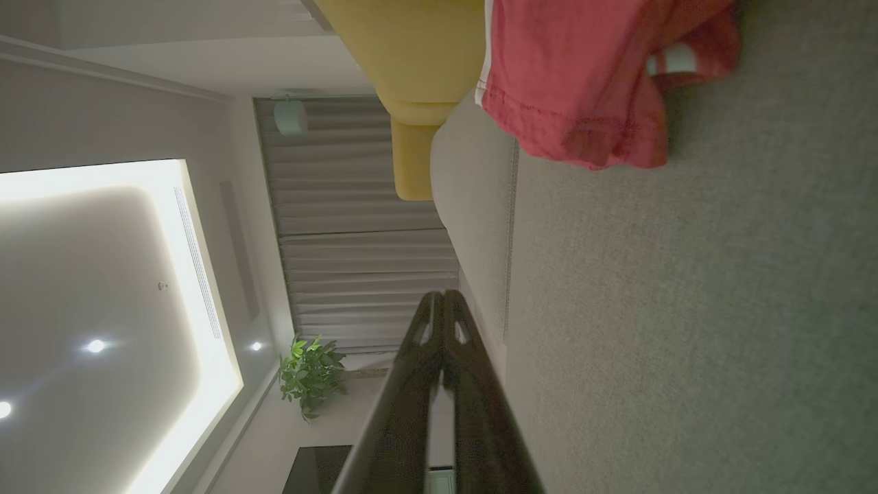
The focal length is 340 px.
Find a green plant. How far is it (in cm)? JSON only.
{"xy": [312, 368], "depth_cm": 355.3}
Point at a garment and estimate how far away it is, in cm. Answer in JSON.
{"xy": [568, 91], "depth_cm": 14.4}
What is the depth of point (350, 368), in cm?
395.9
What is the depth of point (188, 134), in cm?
274.3
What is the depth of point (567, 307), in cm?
24.9
